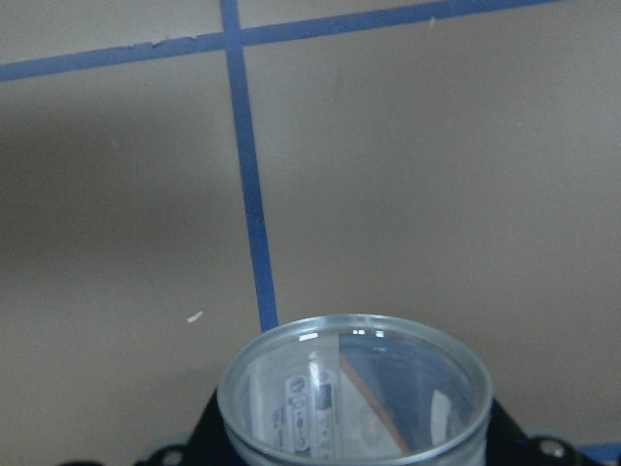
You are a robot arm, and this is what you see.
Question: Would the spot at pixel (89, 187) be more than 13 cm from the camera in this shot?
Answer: Yes.

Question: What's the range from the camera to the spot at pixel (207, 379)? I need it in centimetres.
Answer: 23.8 cm.

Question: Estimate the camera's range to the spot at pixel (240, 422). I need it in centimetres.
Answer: 12.1 cm.

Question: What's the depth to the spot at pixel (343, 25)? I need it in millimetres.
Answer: 243 mm.

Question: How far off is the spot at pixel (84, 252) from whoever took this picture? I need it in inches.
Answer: 9.6 in.

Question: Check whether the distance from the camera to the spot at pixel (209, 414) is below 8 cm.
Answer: No.

